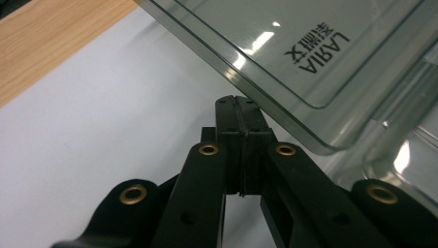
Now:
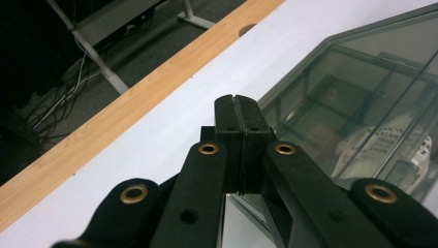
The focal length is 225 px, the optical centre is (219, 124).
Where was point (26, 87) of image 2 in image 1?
out of view
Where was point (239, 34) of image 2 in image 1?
out of view
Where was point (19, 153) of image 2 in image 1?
out of view
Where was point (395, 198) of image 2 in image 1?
on the gripper
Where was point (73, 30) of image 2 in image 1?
out of view
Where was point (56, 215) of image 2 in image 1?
out of view
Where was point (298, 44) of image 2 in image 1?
out of view
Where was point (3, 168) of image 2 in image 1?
out of view
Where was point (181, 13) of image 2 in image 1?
out of view
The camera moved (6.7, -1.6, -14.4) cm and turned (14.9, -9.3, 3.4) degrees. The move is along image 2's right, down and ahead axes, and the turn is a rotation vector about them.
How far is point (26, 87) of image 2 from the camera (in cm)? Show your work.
Match in image 1: out of view, so can't triangulate
Depth by eye ≈ 155.3 cm
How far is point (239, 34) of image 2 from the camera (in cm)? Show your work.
Match in image 1: out of view, so can't triangulate
Depth by eye ≈ 40.5 cm
